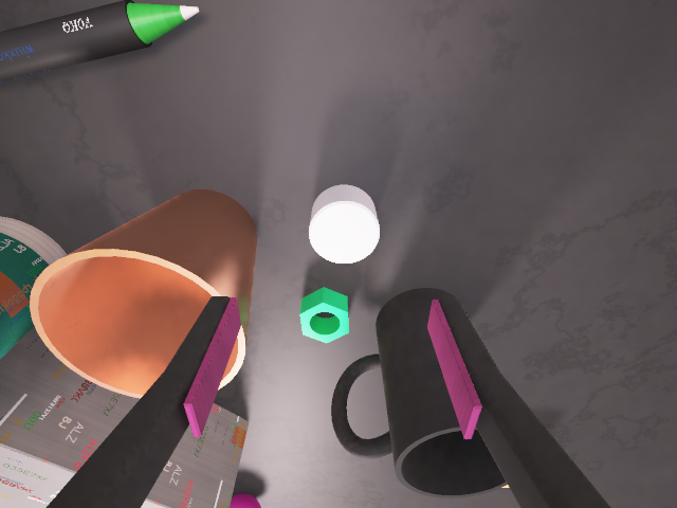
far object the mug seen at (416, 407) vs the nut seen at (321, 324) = The nut
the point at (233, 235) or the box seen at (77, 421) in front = The point at (233, 235)
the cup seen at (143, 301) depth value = 18.9 centimeters
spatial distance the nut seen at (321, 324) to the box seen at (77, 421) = 16.9 centimeters
